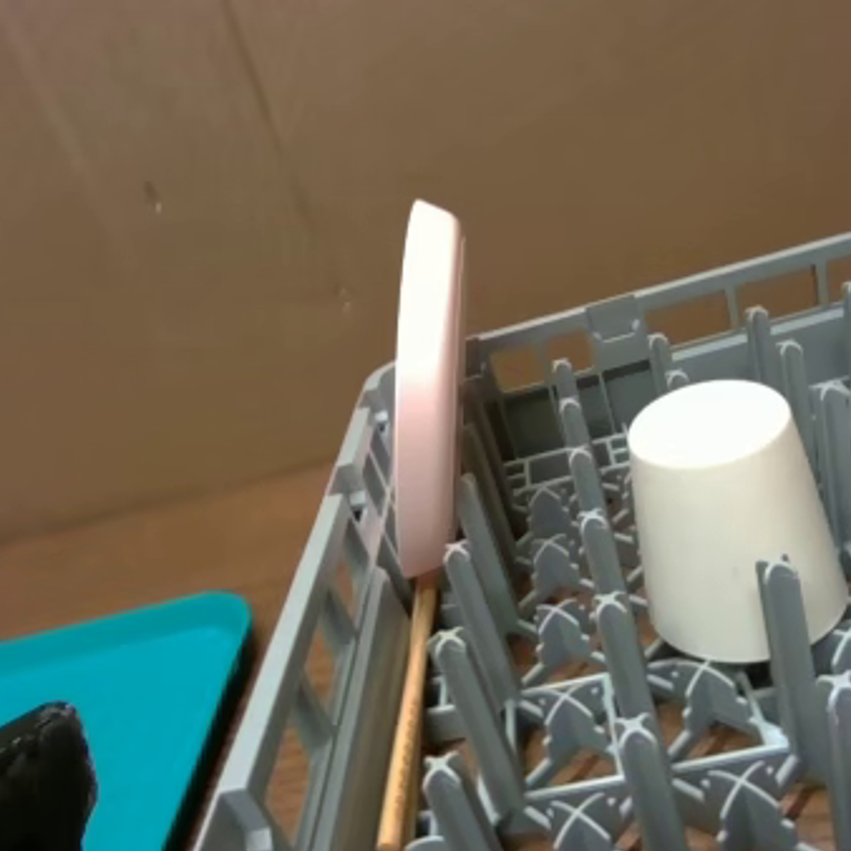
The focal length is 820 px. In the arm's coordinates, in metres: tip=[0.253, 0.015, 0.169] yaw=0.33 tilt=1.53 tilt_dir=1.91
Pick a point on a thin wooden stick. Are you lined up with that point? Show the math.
Thin wooden stick: at (409, 731)
Where the gripper would land if lowered vertically: below the image
Offset right in the image ≈ -0.073 m
Offset up in the image ≈ 0.161 m
Image right, in the arm's axes = (cos(yaw), sin(yaw)) = (cos(0.33), sin(0.33)) = (0.946, 0.324)
Image up, in the arm's axes = (-sin(yaw), cos(yaw)) = (-0.324, 0.946)
Move = offset right × image right + offset up × image up = -0.073 × (0.946, 0.324) + 0.161 × (-0.324, 0.946) = (-0.121, 0.129) m
Goal = tip + move = (0.253, 0.015) + (-0.121, 0.129) = (0.132, 0.144) m
Distance to move = √((-0.121)² + 0.129²) = 0.177 m
Lined up (within 0.02 m)? 0.177 ≥ 0.02, so no
